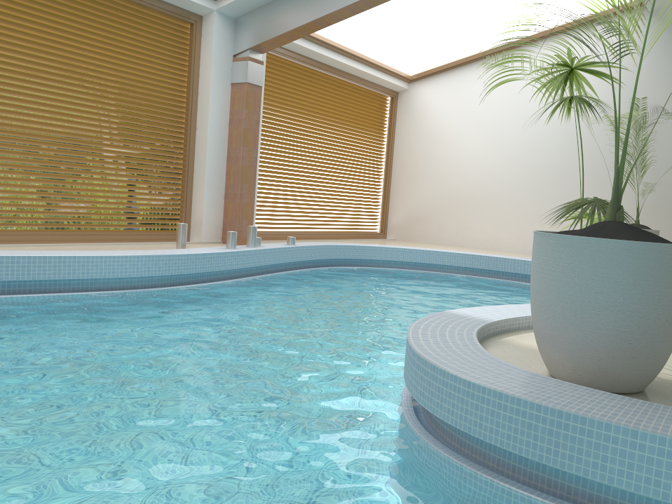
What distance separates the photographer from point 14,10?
257 inches

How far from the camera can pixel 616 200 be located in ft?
8.83

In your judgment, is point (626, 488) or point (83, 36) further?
point (83, 36)

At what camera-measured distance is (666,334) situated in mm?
2477

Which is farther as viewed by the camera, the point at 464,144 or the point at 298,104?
the point at 464,144

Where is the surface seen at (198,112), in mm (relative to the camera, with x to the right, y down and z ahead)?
(-1837, -1866, 8340)

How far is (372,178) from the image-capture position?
501 inches

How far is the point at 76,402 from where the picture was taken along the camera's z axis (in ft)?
9.01

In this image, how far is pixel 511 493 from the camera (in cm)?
217

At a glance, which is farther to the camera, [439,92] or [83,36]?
[439,92]

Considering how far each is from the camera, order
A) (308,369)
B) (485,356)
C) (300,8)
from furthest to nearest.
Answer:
(300,8) > (308,369) > (485,356)

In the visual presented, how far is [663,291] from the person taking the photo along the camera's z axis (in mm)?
2421

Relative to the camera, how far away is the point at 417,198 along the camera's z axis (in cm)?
1247

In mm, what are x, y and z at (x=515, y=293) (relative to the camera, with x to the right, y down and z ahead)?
(2222, 512, 7668)

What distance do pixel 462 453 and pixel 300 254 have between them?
595cm

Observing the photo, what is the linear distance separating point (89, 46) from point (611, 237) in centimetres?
660

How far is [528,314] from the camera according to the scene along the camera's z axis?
399 centimetres

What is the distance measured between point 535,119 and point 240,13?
5.66 m

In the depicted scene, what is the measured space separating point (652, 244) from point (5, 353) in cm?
326

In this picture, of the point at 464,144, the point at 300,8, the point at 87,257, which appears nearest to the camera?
the point at 87,257

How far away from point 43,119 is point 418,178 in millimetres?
7378

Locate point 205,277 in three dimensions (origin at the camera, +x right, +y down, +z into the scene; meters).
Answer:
(-1.38, 0.27, 6.61)

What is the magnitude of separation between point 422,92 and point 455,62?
2.94 ft
